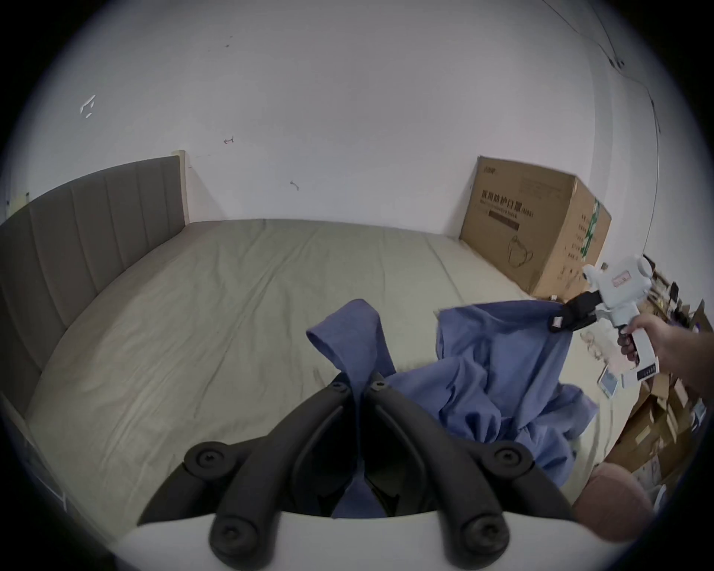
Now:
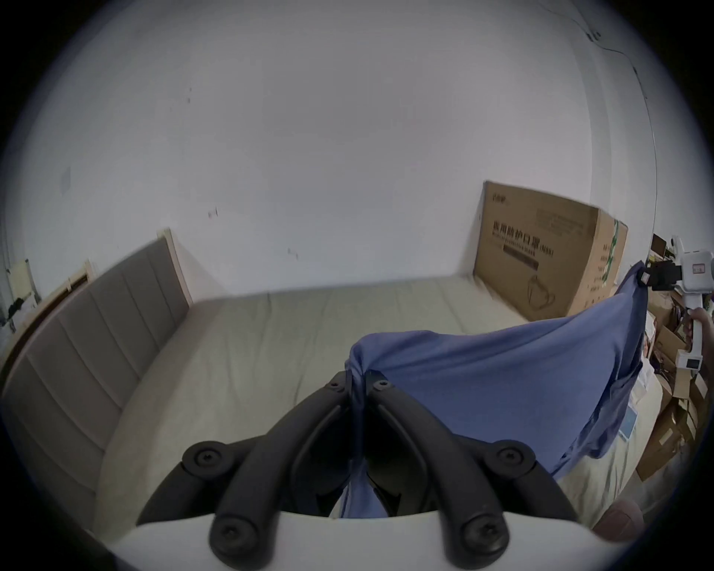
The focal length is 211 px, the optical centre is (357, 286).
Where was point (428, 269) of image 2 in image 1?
[417, 223]
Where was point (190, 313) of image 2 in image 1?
[184, 229]
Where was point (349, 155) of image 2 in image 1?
[360, 109]
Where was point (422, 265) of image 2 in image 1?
[411, 218]
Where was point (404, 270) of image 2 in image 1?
[394, 219]
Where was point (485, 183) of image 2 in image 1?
[479, 158]
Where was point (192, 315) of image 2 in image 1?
[184, 231]
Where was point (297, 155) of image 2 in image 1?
[315, 102]
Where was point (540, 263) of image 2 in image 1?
[520, 224]
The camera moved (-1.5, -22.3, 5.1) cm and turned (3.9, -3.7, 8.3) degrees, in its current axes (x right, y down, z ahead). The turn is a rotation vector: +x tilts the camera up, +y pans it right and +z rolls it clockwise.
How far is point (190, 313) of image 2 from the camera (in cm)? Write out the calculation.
Same point in image 1: (184, 229)
Lens distortion: too large to triangulate
Depth ~ 78.1 cm
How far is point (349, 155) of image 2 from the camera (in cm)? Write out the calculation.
Same point in image 1: (360, 109)
Lens distortion: too large to triangulate
Depth ~ 73.6 cm
